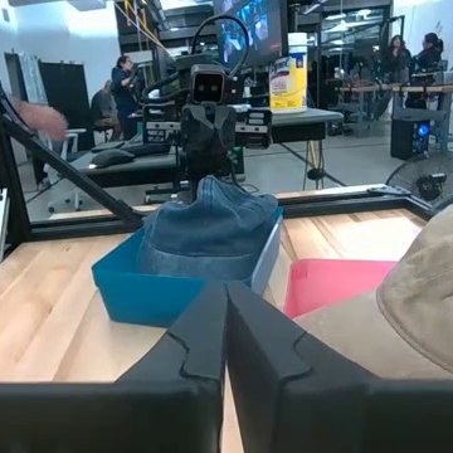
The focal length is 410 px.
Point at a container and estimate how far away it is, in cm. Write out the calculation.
Location: (288, 68)
Edge pixels: (269, 73), (306, 73)
Size in the image = 306 - 269 = 37 px
Actual size ~ 10.2 cm
Distance = focal length * actual size / size in the image = 410 * 10.2 / 37 = 113.0 cm
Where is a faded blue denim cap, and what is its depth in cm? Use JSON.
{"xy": [205, 237], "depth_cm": 48.7}
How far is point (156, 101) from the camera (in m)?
0.57
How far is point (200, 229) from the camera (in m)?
0.49
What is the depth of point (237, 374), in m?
0.09
